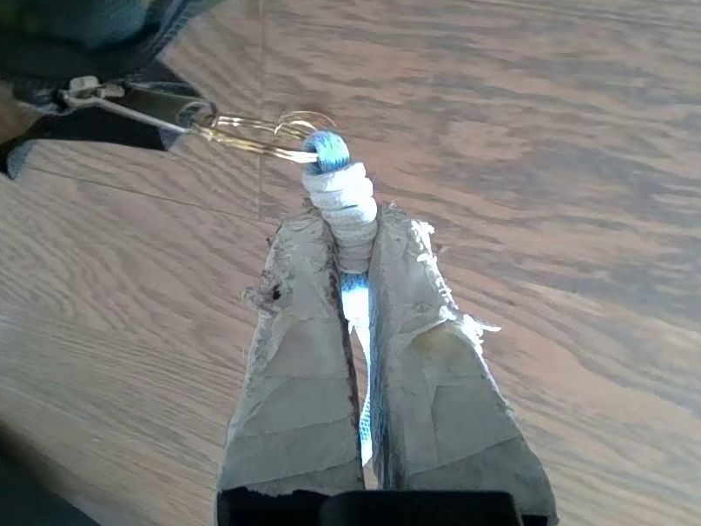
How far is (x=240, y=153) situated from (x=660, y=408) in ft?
0.93

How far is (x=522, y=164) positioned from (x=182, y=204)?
0.20 metres

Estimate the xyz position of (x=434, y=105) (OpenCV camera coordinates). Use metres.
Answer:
(0.040, -0.076, 0.272)

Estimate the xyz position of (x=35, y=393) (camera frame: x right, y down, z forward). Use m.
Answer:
(-0.293, 0.121, 0.496)

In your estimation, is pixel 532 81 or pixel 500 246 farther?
pixel 500 246

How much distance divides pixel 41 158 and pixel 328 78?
8.04 inches

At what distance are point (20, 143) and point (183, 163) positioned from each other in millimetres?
111

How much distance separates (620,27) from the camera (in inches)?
9.37

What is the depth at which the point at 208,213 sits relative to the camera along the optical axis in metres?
0.34

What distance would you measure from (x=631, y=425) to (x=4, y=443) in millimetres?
579

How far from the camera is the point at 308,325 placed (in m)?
0.10

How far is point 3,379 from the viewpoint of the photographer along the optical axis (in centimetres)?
49.6

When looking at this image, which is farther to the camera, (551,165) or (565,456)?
(565,456)

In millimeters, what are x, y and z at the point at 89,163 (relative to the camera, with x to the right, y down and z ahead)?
(-165, -64, 341)

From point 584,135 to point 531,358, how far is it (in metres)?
0.14

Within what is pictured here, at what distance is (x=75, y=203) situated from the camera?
0.36 m

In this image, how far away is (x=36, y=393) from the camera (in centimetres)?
49.5

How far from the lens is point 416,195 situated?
0.30m

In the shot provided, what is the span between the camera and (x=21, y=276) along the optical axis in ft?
1.36

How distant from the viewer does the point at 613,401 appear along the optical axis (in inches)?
13.42

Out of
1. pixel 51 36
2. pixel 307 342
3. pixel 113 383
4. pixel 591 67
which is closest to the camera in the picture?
pixel 307 342

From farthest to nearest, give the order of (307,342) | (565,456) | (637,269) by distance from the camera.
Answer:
(565,456) > (637,269) > (307,342)

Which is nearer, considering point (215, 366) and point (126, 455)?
point (215, 366)
